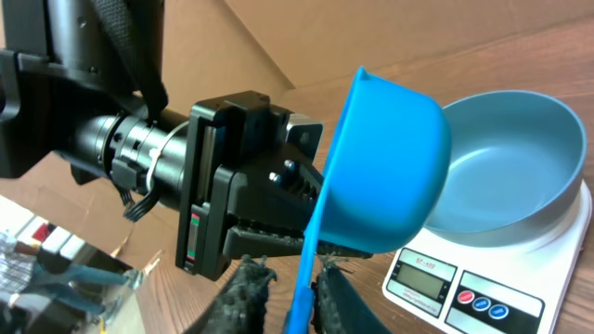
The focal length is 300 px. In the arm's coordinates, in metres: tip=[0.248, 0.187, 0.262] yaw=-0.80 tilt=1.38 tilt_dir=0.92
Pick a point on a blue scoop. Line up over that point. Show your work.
Blue scoop: pixel (388, 156)
Spot straight below the gripper: (293, 276)
Offset right in the image ≈ 0.041 m
Offset up in the image ≈ 0.033 m
Image right, in the arm's axes = (cos(yaw), sin(yaw)) = (cos(-0.80), sin(-0.80)) = (0.697, -0.717)
Image up, in the arm's axes = (-sin(yaw), cos(yaw)) = (0.717, 0.697)
Move = offset right × image right + offset up × image up = 0.041 × (0.697, -0.717) + 0.033 × (0.717, 0.697) = (0.052, -0.006) m
Goal = tip + move = (0.248, 0.187) + (0.052, -0.006) = (0.300, 0.181) m
Length of the move = √(0.052² + (-0.006)²) = 0.052 m
Already lined up (within 0.02 m)? 0.052 ≥ 0.02, so no
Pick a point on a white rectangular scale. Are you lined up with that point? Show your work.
White rectangular scale: pixel (477, 290)
Spot straight below the gripper: (293, 276)
Offset right in the image ≈ 0.023 m
Offset up in the image ≈ 0.097 m (measured parallel to the ground, though from here the point appears below the landing spot)
Image right, in the arm's axes = (cos(yaw), sin(yaw)) = (cos(-0.80), sin(-0.80)) = (0.697, -0.717)
Image up, in the arm's axes = (-sin(yaw), cos(yaw)) = (0.717, 0.697)
Move = offset right × image right + offset up × image up = 0.023 × (0.697, -0.717) + 0.097 × (0.717, 0.697) = (0.086, 0.051) m
Goal = tip + move = (0.248, 0.187) + (0.086, 0.051) = (0.334, 0.238) m
Length of the move = √(0.086² + 0.051²) = 0.100 m
Lined up (within 0.02 m)? 0.100 ≥ 0.02, so no
